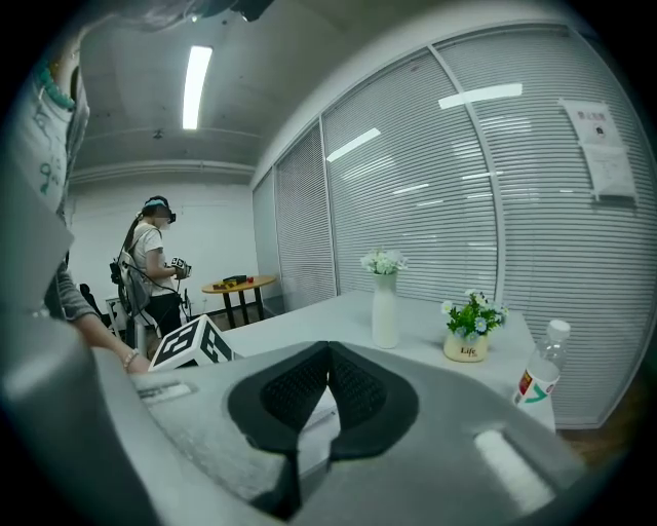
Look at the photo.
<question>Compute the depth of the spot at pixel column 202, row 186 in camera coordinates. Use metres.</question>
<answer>2.478 metres</answer>
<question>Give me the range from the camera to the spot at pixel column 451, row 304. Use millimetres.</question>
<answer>326 millimetres</answer>
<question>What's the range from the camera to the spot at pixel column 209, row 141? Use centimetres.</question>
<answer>212.7 centimetres</answer>
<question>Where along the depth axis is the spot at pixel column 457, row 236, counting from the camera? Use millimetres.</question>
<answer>654 millimetres</answer>
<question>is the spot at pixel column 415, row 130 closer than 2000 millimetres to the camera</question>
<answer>yes</answer>
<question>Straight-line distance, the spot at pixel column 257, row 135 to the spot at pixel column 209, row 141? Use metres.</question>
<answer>1.073 metres</answer>
